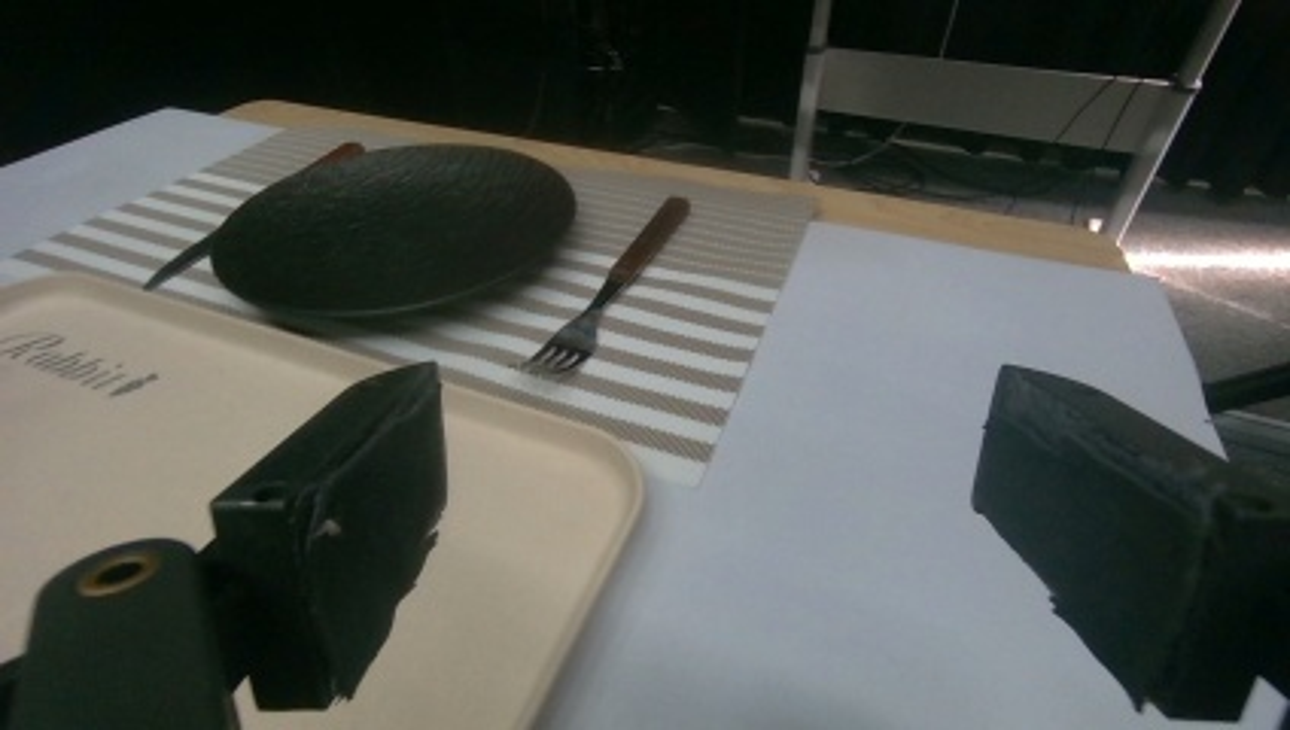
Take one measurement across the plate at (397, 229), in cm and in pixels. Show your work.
Physical size ≈ 20.5 cm
Opposite edges: (211, 257), (575, 205)
Size in pixels = √((575 - 211)² + (257 - 205)²) = 368 px
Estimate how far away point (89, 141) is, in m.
0.552
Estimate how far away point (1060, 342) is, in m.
0.333
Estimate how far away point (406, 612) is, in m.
0.222
